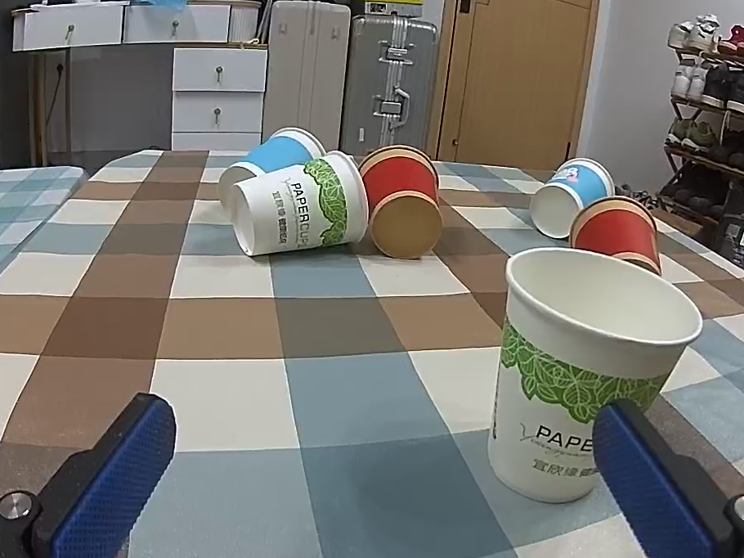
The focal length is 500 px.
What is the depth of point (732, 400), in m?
0.28
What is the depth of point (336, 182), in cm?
40.9
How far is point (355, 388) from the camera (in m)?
0.27
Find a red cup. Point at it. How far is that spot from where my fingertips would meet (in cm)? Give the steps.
Where the fingertips would meet: at (384, 389), depth ≈ 13.1 cm
Red cup: at (402, 224), depth ≈ 42.8 cm
Ahead = object depth - fingertip depth = 42.8 - 13.1 = 29.7 cm
Right of the fingertips ≈ 1.5 cm
Down from the fingertips ≈ -6.3 cm
Distance = sqrt(ahead^2 + right^2 + down^2) = sqrt(29.7^2 + 1.5^2 + (-6.3)^2) = 30.4 cm
